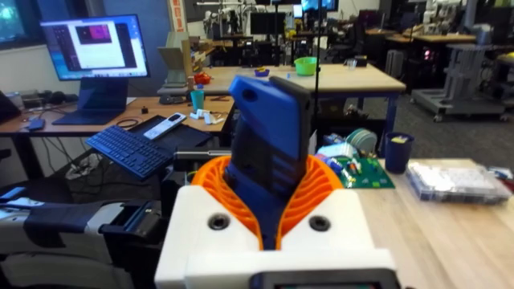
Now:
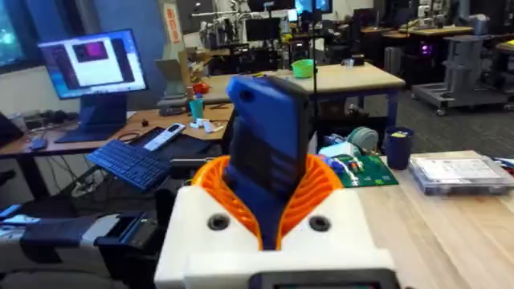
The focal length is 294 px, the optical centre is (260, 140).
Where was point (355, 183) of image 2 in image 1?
[352, 184]
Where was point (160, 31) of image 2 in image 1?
[164, 18]
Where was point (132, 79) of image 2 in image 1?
[134, 65]
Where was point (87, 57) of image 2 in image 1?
[90, 39]
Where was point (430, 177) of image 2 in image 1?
[426, 184]
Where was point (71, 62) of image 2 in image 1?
[73, 43]
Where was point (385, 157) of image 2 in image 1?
[382, 161]
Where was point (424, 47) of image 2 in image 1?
[426, 53]
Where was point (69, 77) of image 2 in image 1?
[70, 58]
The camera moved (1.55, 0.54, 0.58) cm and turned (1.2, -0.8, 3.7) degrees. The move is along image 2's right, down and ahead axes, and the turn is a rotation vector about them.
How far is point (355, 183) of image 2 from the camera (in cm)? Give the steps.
Match in image 1: (352, 184)
Lens distortion: small
Corrected for the turn = (352, 184) rotated by (-1.2, 0.8, -3.7) degrees = (360, 184)
Parallax in x = 360 - 355 = 5 px, too small to triangulate
Depth ≈ 76.3 cm
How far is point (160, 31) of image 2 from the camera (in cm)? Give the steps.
Match in image 1: (164, 18)
Lens distortion: small
Corrected for the turn = (164, 18) rotated by (-1.2, 0.8, -3.7) degrees = (162, 32)
Parallax in x = 162 - 160 = 2 px, too small to triangulate
Depth ≈ 228.4 cm
